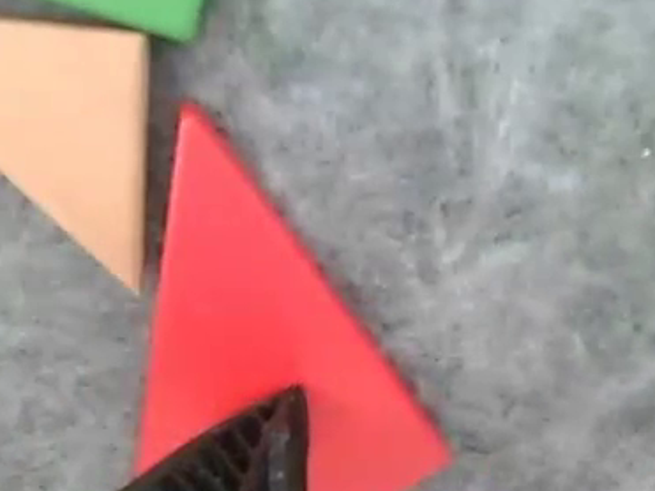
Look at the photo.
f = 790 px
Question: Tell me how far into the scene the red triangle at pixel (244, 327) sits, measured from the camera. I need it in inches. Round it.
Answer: 5 inches

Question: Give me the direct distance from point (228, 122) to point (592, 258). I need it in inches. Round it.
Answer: 2 inches

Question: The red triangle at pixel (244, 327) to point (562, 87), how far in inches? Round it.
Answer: 2 inches

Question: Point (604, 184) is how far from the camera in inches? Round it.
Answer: 5 inches

